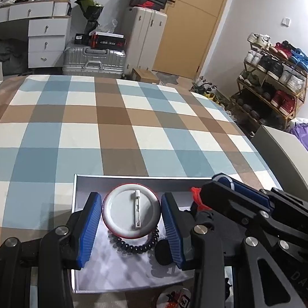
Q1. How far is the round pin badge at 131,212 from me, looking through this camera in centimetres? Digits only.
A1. 11.6

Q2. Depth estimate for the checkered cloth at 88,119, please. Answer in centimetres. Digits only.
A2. 29.7

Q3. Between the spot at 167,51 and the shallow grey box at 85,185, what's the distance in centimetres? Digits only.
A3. 221.4

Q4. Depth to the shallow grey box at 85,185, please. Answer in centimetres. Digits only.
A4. 14.2

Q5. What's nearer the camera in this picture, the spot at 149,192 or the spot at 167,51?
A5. spot at 149,192

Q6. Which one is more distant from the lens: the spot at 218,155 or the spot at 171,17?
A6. spot at 171,17

